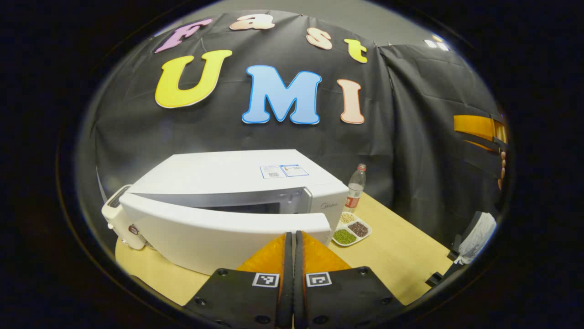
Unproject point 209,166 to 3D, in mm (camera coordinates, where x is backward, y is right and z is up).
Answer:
(-304, -194, 4)

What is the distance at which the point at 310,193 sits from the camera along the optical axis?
0.233 metres

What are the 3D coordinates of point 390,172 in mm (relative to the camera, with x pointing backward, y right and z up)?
(-851, 684, -32)

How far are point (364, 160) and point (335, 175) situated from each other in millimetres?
218

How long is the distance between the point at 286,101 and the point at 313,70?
0.832 feet

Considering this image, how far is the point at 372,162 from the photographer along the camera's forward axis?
813 mm

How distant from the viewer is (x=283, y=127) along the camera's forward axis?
2.031ft

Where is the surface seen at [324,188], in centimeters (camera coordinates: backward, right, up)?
(-24.3, 5.5, -4.0)

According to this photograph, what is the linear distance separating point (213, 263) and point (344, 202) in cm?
25.9

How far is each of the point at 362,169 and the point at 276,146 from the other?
37.9 centimetres

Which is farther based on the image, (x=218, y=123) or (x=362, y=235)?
(x=218, y=123)

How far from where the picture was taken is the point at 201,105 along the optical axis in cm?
45.0

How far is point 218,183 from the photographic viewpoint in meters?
0.230

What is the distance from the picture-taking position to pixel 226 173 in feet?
0.898

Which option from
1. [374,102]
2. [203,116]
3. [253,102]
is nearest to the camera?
[203,116]

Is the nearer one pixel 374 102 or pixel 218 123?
pixel 218 123

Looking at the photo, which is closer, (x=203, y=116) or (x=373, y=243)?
(x=373, y=243)

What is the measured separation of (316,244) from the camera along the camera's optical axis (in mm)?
108

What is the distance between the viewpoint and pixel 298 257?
0.088 meters

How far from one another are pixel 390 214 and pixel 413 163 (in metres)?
0.437

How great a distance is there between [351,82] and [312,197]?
2.612 feet

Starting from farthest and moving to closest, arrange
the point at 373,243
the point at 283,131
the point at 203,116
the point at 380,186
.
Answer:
the point at 380,186
the point at 283,131
the point at 203,116
the point at 373,243

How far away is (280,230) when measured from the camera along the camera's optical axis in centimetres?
13.6
